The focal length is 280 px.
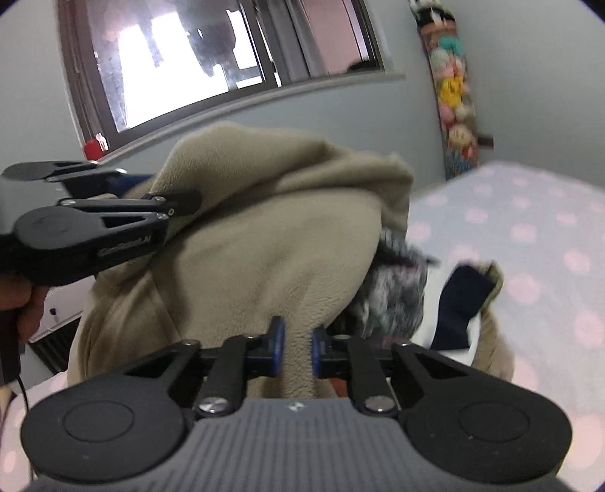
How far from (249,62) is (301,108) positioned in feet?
1.186

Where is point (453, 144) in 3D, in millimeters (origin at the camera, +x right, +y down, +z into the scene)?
(990, -726, 1562)

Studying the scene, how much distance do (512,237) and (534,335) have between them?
12.39 inches

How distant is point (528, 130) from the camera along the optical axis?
1150mm

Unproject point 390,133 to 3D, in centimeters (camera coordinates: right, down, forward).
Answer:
(52.2, -71.1, 149.6)

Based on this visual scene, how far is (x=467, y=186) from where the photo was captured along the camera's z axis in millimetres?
788

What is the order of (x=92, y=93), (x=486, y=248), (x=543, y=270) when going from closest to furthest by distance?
(x=543, y=270) < (x=486, y=248) < (x=92, y=93)

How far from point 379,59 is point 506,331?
5.371 feet

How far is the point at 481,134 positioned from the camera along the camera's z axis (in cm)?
147.3

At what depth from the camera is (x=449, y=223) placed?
0.636 metres

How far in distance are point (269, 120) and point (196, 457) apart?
1.368 meters

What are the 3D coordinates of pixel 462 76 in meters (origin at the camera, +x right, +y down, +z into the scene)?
(0.979, -1.085, 1.269)

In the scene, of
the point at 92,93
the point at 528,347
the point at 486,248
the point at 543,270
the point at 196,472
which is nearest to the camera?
the point at 196,472

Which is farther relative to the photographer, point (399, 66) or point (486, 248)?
point (399, 66)

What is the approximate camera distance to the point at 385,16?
118.2cm

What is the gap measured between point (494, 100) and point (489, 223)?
51.77 inches

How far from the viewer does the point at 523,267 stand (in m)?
0.413

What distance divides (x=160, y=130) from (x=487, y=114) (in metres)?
1.847

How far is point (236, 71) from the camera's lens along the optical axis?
3.760 feet

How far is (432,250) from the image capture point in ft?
1.811

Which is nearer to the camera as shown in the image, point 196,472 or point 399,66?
point 196,472

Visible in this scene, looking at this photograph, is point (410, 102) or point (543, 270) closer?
point (543, 270)

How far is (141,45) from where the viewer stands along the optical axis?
90.0 cm
